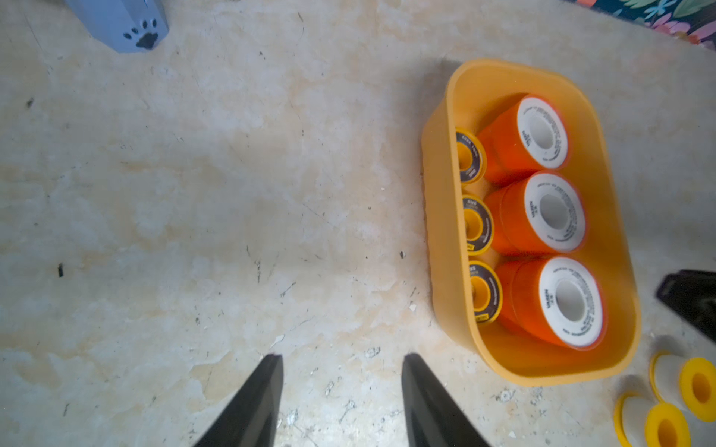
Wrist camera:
Lining up the fingers on the white-and-orange spool @ (523, 140) means moving them 161 millimeters to the right and 49 millimeters up.
In the gripper's forward direction, the gap from the tips to the white-and-orange spool @ (523, 140) measures 173 millimeters.
